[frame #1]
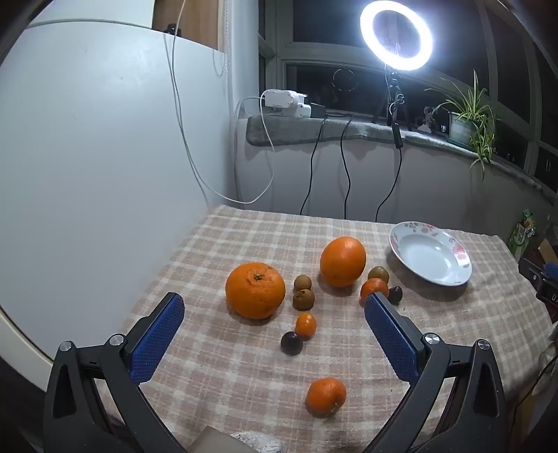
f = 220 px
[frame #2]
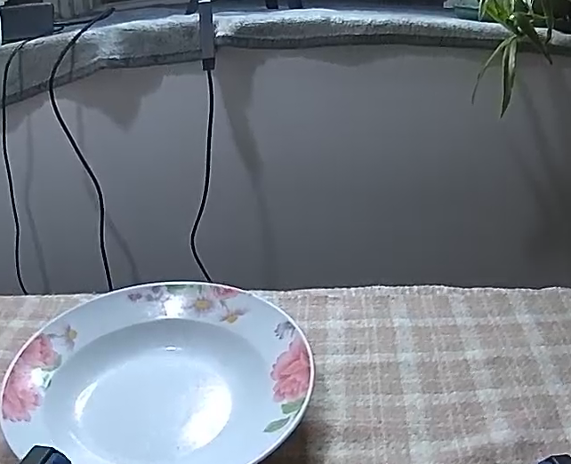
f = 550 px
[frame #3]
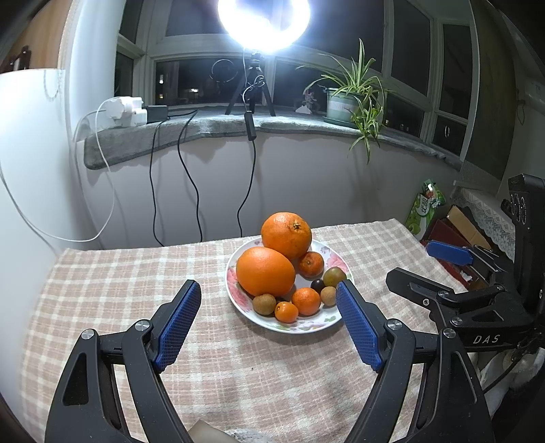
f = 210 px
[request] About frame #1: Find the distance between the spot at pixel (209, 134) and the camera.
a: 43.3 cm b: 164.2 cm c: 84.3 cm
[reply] a
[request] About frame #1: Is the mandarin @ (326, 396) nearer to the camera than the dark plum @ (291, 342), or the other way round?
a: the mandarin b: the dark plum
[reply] a
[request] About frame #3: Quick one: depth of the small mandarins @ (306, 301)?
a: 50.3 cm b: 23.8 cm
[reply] b
